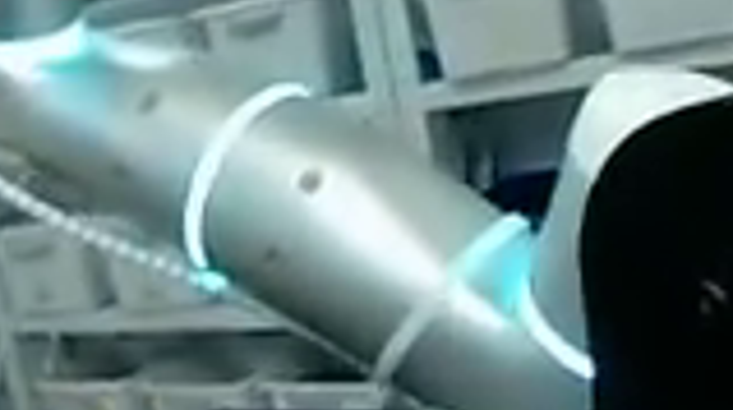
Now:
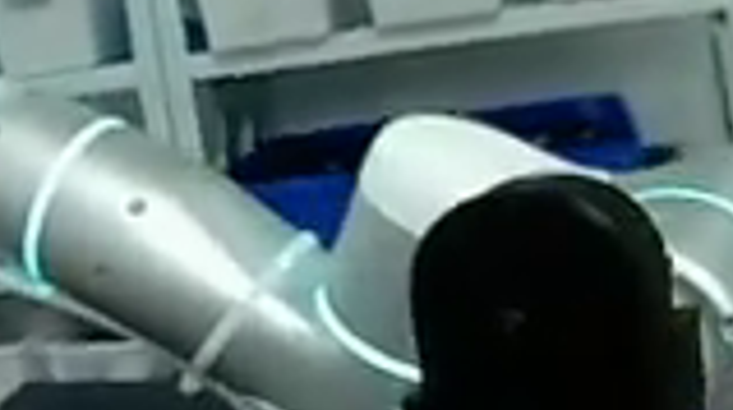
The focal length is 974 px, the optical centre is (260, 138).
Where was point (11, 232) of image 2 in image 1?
[173, 212]
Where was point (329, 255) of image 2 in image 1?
[535, 238]
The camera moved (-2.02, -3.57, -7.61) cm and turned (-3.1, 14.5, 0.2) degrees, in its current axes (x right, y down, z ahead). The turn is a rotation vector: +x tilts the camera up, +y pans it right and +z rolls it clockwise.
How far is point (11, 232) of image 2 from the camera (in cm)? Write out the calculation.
Match in image 1: (173, 212)
Lens distortion: small
With the camera's turn undone = (173, 212) rotated by (3.1, -14.5, -0.2) degrees = (-86, 162)
Shift in x = -86 - 11 = -97 px
Pixels from centre = -86 - 260 = -346 px
Depth = (focal length * move right - pixels from centre * move ahead) / shift = (974 * (-2.02) - (-346) * (-7.61)) / (-97) = (-1967.48 - 2633.06) / (-97) = -4600.54 / (-97) = 47.4 cm
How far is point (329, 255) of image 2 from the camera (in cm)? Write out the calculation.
Match in image 1: (535, 238)
Lens distortion: too large to triangulate
Depth: about 45.6 cm
